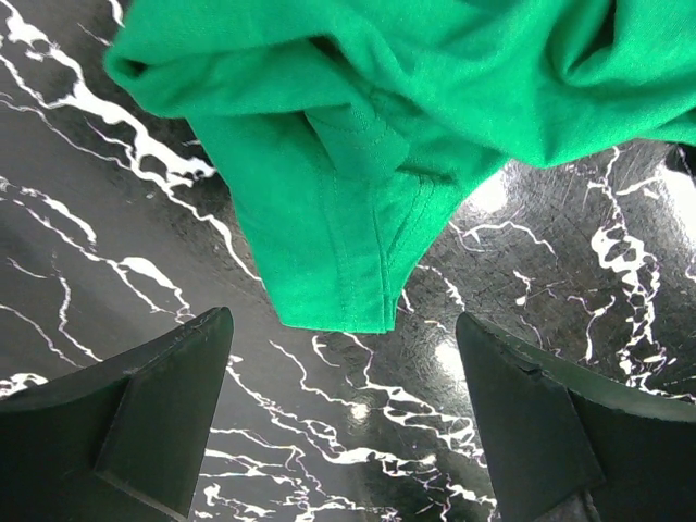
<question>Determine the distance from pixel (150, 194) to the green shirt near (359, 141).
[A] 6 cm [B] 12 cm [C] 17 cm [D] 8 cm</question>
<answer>[B] 12 cm</answer>
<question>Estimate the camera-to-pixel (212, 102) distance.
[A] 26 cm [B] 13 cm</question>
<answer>[B] 13 cm</answer>
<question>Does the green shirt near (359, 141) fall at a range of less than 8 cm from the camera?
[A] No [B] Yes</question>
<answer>[A] No</answer>
